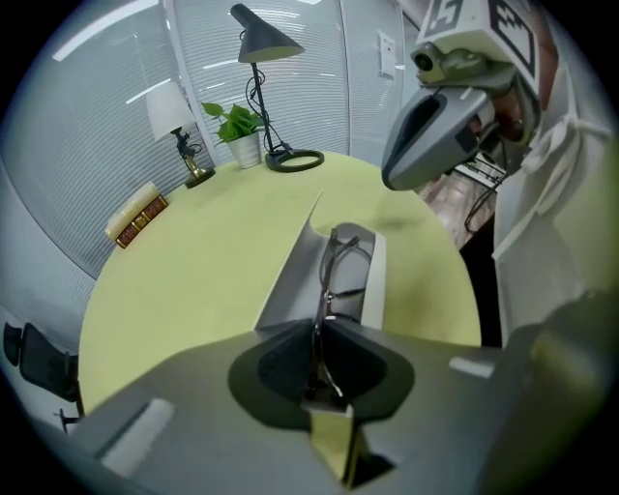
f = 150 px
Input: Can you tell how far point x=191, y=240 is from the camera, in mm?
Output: approx. 221 millimetres
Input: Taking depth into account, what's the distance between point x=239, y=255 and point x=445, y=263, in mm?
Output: approx. 257 millimetres
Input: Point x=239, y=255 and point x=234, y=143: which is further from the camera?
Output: point x=234, y=143
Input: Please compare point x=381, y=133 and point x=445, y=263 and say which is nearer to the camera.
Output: point x=445, y=263
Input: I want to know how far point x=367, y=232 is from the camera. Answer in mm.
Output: approx. 157 millimetres
